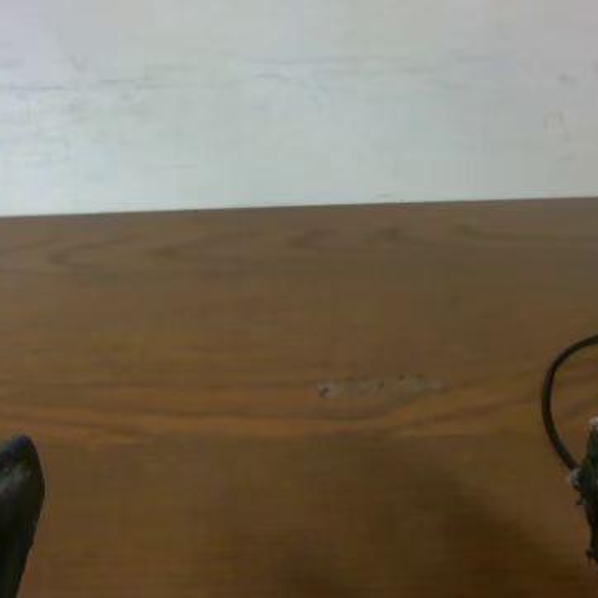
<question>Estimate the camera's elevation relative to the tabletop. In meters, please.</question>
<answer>0.245</answer>
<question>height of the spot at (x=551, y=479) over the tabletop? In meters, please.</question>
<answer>0.000</answer>
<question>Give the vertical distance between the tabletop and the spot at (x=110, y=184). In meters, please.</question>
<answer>0.033</answer>
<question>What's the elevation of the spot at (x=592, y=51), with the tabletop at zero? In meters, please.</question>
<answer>0.151</answer>
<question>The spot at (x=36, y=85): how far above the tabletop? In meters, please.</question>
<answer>0.140</answer>
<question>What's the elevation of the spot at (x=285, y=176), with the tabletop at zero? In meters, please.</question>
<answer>0.035</answer>
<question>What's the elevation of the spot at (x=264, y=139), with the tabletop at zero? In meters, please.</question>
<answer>0.076</answer>
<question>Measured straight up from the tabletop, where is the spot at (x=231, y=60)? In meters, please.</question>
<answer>0.155</answer>
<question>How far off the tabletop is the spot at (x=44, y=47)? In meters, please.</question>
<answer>0.174</answer>
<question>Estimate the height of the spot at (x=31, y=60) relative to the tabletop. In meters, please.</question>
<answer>0.163</answer>
